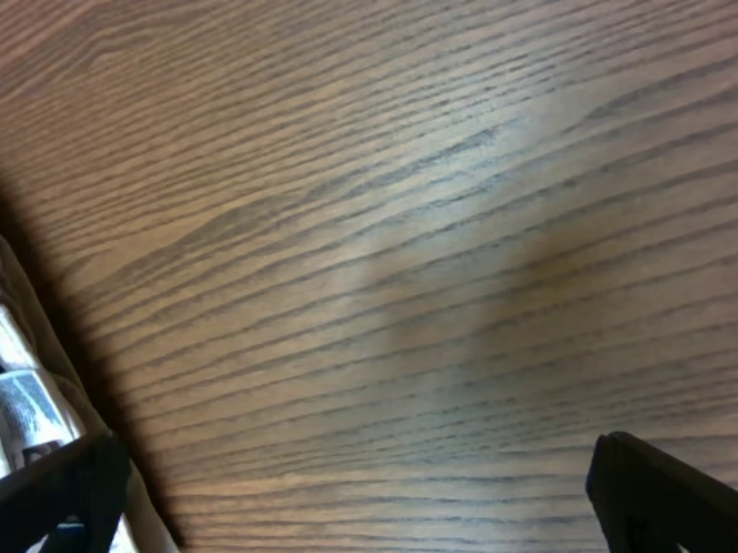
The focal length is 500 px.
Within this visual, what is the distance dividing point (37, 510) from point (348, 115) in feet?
0.527

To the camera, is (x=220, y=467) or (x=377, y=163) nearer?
(x=377, y=163)

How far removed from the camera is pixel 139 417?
239 mm

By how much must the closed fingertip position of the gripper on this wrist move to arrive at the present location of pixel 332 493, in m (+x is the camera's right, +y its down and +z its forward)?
(-0.014, 0.061, 0.123)

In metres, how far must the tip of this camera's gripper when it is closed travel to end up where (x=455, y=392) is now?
0.109

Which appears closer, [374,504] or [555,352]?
[555,352]

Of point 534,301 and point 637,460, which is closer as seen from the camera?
point 637,460

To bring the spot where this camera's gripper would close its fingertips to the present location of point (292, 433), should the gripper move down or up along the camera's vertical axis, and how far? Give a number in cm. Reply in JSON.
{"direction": "down", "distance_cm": 3.5}

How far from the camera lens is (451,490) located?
20.4cm

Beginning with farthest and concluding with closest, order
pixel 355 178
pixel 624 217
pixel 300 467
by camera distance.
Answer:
1. pixel 300 467
2. pixel 355 178
3. pixel 624 217

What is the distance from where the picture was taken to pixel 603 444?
0.306 feet

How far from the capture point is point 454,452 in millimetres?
201

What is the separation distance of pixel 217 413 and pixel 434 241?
12.6 cm

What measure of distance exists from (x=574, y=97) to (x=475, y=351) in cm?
9.7

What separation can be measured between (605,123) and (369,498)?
0.568 ft

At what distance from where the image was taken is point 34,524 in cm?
6.8

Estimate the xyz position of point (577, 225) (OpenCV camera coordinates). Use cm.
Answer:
(7.4, -1.8, 17.7)

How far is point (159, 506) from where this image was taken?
0.244 metres

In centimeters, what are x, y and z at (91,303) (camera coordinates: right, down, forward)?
(-13.4, 1.3, 23.7)

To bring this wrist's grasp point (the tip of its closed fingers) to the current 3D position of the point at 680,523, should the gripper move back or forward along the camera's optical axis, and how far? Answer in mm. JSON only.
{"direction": "back", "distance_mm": 23}

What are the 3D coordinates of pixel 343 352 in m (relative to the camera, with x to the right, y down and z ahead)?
(-0.011, 0.031, 0.207)

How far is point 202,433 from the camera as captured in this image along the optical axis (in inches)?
9.09

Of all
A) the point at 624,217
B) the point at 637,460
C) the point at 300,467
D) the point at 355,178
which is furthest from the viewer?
the point at 300,467

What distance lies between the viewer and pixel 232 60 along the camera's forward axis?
0.201 meters

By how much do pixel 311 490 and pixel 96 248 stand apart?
15.0cm

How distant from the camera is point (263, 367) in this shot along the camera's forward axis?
217 mm

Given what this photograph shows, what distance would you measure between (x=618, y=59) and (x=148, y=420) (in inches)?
9.75
